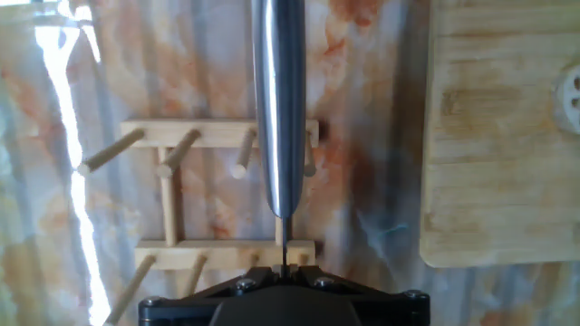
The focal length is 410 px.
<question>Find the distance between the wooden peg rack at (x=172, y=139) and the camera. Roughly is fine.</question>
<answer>33 cm</answer>
